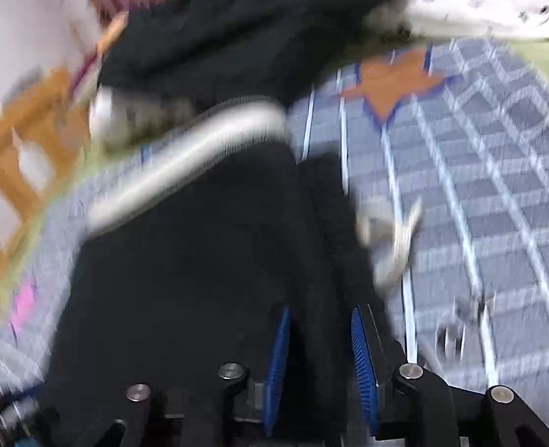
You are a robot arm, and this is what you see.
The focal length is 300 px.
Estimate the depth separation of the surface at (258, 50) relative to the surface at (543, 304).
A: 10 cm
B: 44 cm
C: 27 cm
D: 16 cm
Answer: C
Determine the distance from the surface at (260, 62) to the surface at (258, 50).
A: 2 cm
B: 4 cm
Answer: A
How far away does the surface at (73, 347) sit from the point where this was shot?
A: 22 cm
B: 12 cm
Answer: A
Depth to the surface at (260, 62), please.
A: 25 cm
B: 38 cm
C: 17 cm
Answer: B
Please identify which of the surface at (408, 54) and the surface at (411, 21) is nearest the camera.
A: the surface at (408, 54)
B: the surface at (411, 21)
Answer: A
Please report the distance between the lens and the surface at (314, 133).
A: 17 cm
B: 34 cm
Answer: B
